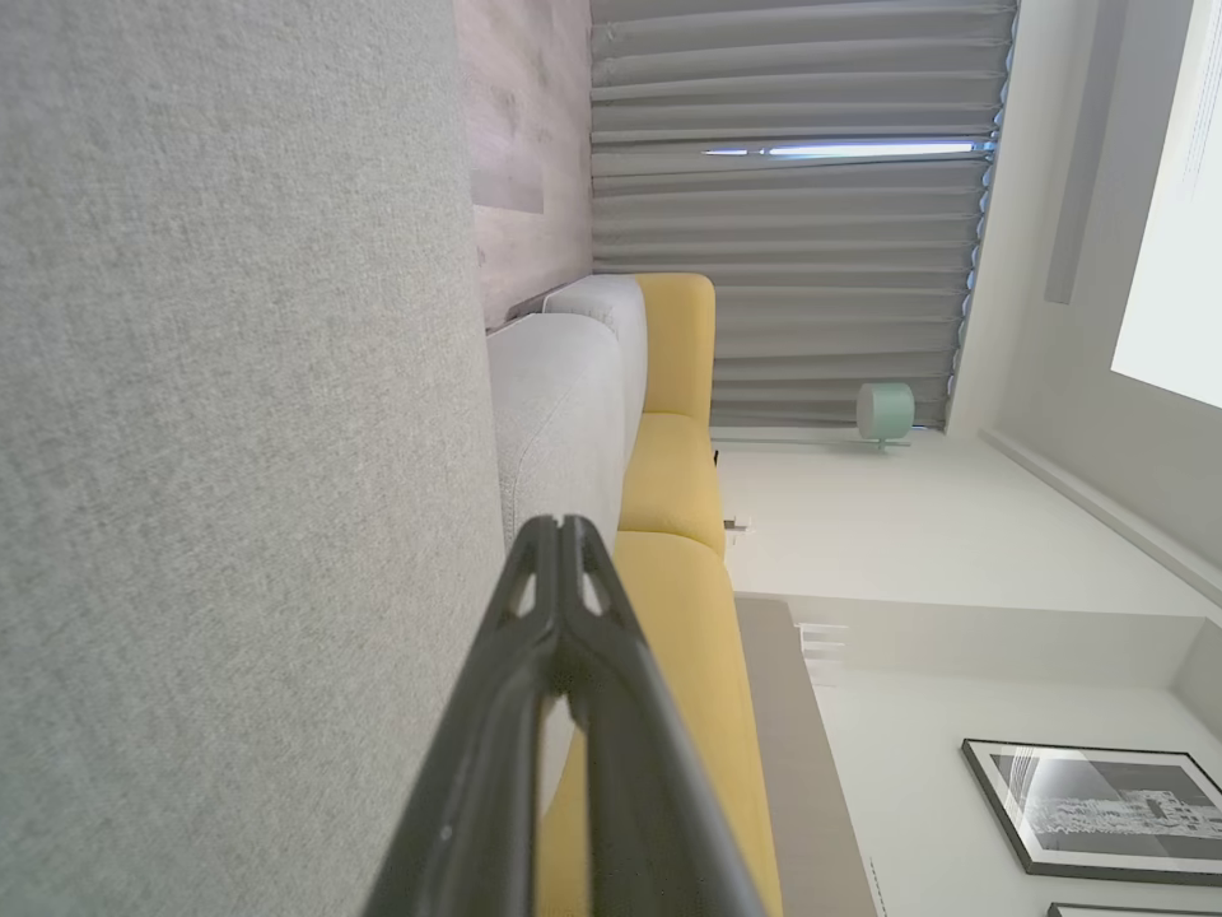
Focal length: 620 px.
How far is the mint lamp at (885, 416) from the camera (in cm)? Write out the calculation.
Actual size ≈ 32.0 cm
Opposite edges: (885, 382), (885, 447)
Size in the image = 447 - 382 = 65 px
Depth = focal length · actual size / size in the image = 620 · 32.0 / 65 = 305.2 cm
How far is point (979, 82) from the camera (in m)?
2.898
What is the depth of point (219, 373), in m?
0.156
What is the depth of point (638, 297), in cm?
233.9
